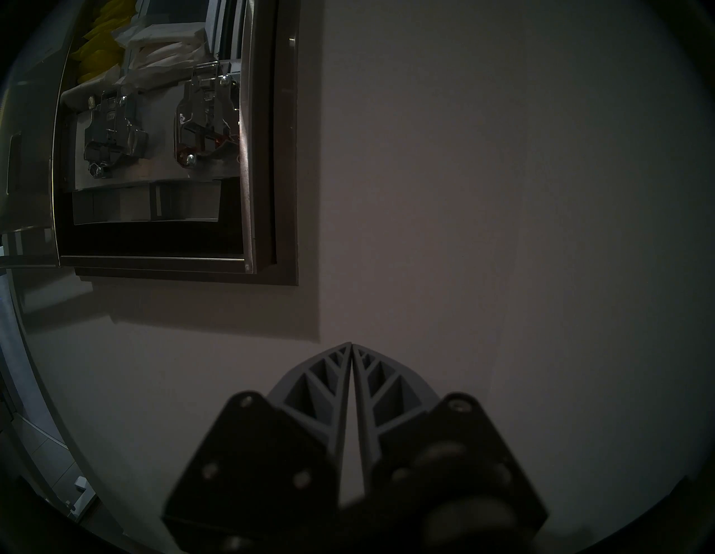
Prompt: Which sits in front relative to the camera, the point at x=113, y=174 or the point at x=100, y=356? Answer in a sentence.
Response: The point at x=113, y=174 is closer.

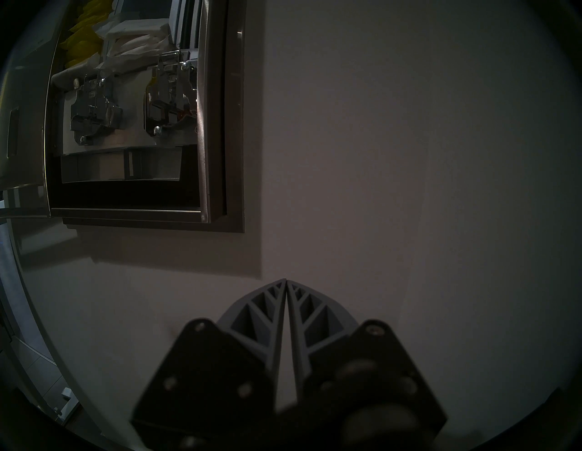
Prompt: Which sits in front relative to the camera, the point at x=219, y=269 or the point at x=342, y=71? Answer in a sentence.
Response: The point at x=342, y=71 is closer.

